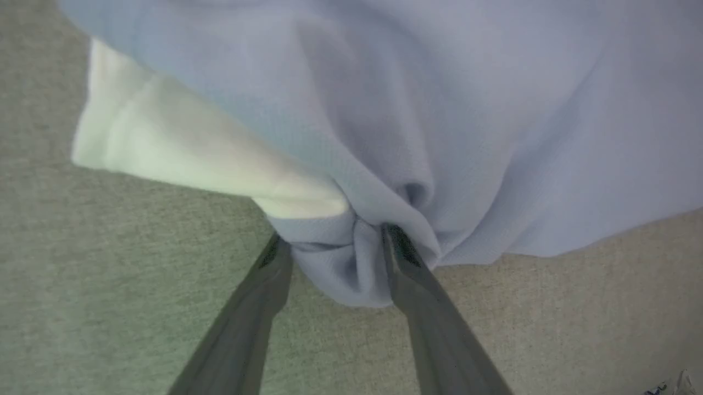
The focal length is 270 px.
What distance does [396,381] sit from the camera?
0.384ft

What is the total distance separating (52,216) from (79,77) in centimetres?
4.5

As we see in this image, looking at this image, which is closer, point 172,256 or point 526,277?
point 172,256

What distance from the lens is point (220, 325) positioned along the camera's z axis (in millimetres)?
62

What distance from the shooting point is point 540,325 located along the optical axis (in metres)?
0.134

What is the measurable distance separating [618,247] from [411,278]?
0.147 meters

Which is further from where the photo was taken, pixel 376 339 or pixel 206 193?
pixel 376 339

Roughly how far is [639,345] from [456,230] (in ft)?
0.541

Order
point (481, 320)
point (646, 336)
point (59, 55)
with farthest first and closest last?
point (646, 336) → point (481, 320) → point (59, 55)

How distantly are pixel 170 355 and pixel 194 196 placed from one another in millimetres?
57

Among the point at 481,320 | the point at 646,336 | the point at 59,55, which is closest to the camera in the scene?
the point at 59,55

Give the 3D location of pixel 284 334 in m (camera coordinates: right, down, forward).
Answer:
(-0.025, 0.047, 0.101)

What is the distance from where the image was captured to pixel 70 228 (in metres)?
0.081

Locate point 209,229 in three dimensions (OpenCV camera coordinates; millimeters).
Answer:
(-48, 7, 91)

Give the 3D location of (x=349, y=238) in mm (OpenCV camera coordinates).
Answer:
(-1, 10, 96)

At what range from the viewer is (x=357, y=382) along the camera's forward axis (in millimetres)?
112

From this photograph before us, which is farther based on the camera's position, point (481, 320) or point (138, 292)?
point (481, 320)

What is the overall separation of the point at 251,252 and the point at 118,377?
6.3 cm

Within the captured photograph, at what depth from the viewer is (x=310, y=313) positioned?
103 mm

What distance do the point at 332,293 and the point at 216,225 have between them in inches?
1.85

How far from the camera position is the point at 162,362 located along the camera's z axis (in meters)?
0.092

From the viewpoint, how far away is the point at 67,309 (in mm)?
83

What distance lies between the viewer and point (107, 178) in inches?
3.27
